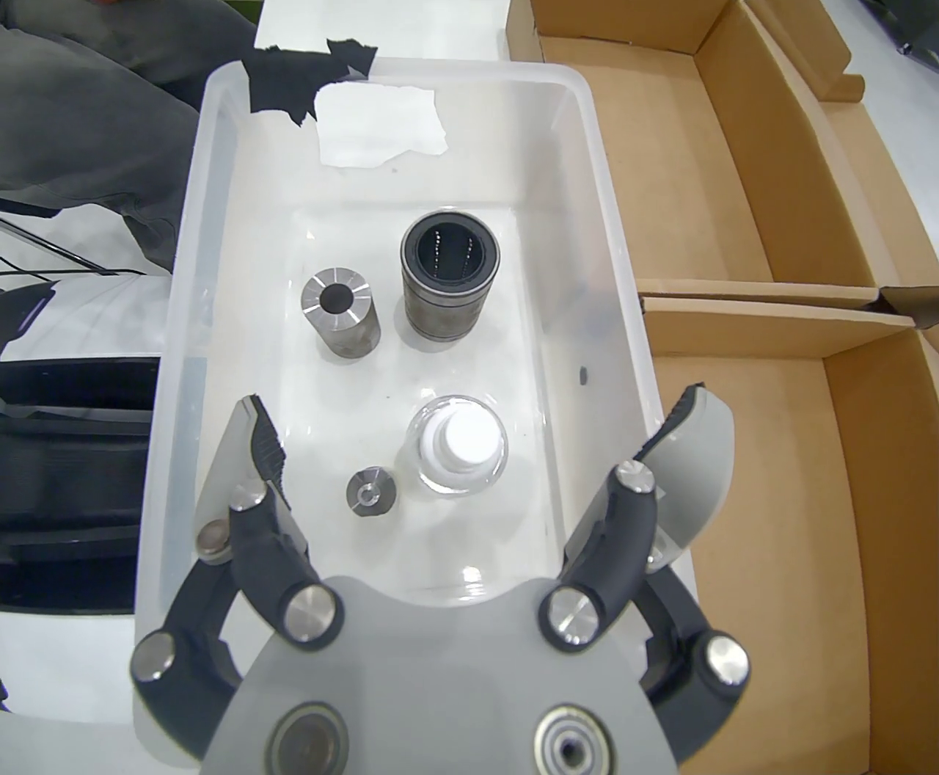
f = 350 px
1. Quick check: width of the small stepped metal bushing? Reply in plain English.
The real-world width of the small stepped metal bushing is close to 2.4 cm.
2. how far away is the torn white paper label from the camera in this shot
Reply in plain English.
The torn white paper label is at a depth of 20.8 cm.
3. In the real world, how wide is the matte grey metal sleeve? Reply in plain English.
A grasp on the matte grey metal sleeve requires a jaw opening of about 3.6 cm.
